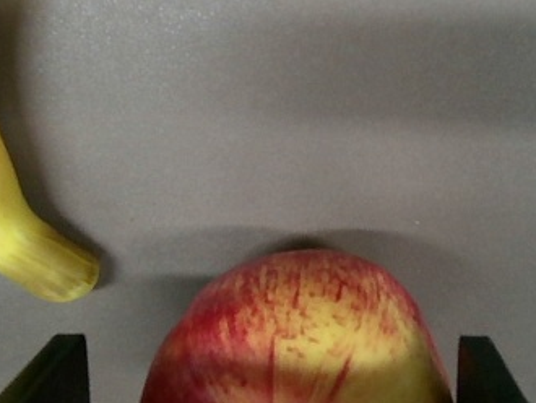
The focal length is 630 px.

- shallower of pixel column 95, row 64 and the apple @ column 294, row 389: apple @ column 294, row 389
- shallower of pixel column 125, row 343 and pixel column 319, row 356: pixel column 319, row 356
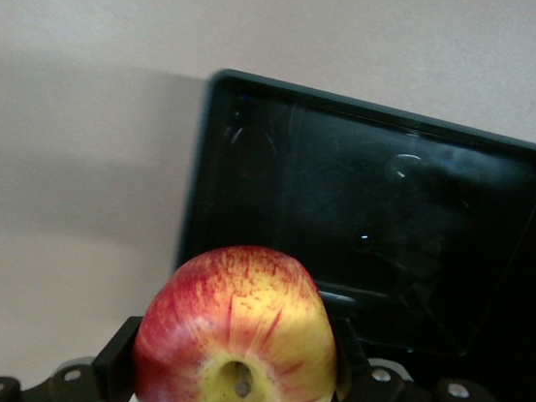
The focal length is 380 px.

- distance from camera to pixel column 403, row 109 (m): 0.324
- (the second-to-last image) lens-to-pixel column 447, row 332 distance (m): 0.191
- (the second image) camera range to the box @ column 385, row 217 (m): 0.351
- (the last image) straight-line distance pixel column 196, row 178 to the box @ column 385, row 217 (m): 0.194
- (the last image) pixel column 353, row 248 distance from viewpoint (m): 0.360
